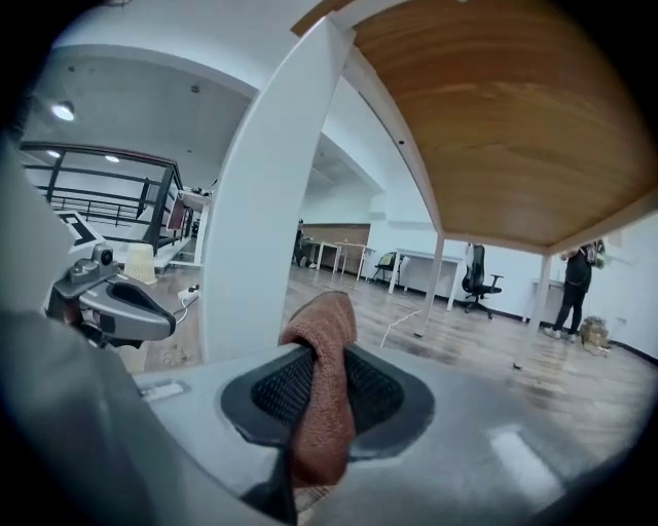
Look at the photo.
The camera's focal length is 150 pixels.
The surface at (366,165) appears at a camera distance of 2.58 m.
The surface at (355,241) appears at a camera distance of 3.97 m.
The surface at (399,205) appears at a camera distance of 3.14 m.
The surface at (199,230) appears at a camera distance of 1.28 m.
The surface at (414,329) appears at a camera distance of 1.03 m.
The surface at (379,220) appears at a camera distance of 3.42 m.
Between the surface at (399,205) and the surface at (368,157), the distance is 1.23 m.
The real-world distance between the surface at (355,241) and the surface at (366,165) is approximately 1.88 m.
